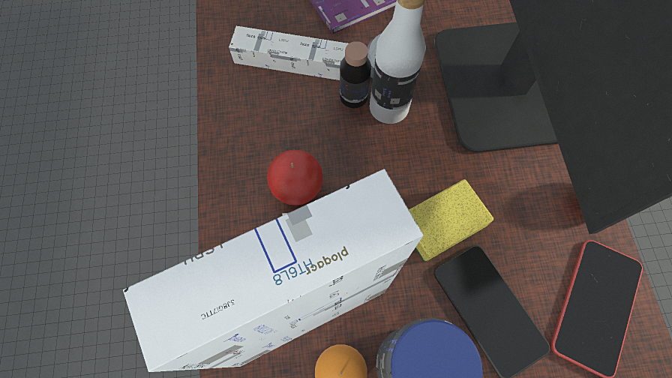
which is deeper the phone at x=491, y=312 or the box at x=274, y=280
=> phone
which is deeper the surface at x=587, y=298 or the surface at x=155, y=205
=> surface at x=155, y=205
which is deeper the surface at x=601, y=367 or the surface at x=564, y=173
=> surface at x=564, y=173
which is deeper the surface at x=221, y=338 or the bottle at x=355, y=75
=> bottle at x=355, y=75
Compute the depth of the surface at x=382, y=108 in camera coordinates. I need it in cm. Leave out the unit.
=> 62.4
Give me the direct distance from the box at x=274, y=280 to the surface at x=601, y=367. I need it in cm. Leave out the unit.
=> 45.3
